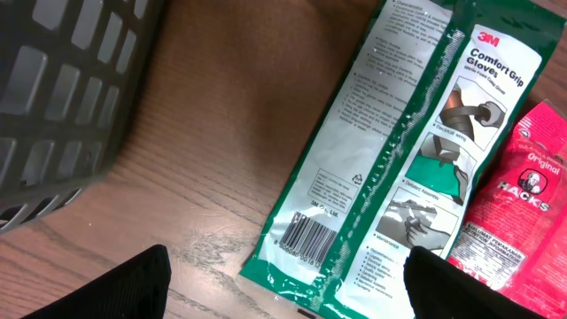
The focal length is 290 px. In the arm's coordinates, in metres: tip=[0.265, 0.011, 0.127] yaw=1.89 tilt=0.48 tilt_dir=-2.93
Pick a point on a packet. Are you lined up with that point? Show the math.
Packet: pixel (414, 125)
Where the gripper would land: (274, 206)
Gap right in the picture ≈ 0.105 m
Gap up in the picture ≈ 0.062 m
Picture right, in the arm's axes = (cos(yaw), sin(yaw)) = (cos(1.89), sin(1.89)) = (-0.314, 0.949)
Picture up, in the arm's axes = (-sin(yaw), cos(yaw)) = (-0.949, -0.314)
Move = gap right * picture right + gap up * picture up = 0.105 * (-0.314, 0.949) + 0.062 * (-0.949, -0.314) = (-0.092, 0.080) m
New position = tip + move = (0.265, 0.011) + (-0.092, 0.080) = (0.173, 0.091) m
Distance to move = sqrt((-0.092)^2 + 0.080^2) = 0.122 m
Lined up (within 0.02 m)? 0.122 >= 0.02, so no
